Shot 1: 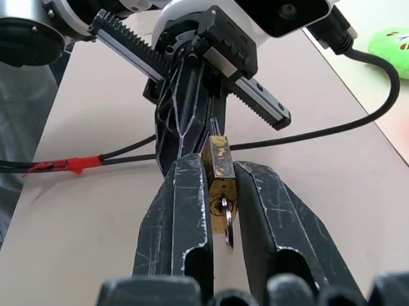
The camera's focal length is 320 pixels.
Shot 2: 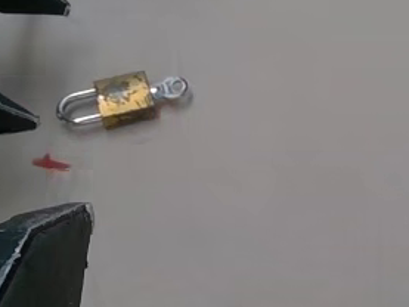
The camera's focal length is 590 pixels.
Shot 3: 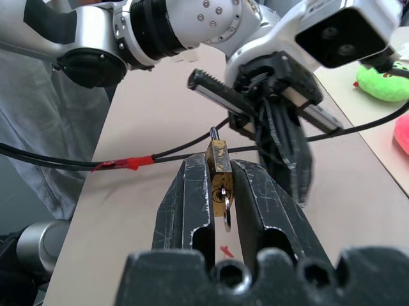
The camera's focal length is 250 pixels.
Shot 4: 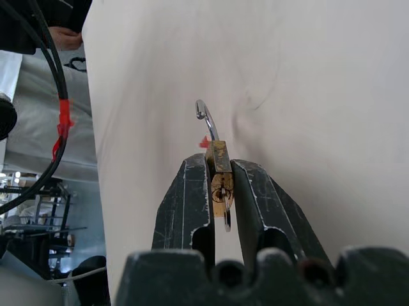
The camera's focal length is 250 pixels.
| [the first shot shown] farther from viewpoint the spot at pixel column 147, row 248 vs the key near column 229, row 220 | the key near column 229, row 220 |
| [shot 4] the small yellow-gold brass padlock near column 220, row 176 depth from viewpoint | 96 millimetres |
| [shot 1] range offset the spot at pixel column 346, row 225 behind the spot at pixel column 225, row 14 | 115 millimetres |
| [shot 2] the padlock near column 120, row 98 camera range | 265 millimetres |
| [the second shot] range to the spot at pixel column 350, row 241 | 217 millimetres |
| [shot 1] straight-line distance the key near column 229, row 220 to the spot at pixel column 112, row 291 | 49 millimetres |
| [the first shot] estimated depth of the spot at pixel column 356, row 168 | 336 millimetres |
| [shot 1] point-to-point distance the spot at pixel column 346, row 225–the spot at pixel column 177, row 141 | 205 millimetres |
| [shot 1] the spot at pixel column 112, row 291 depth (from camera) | 50 millimetres |
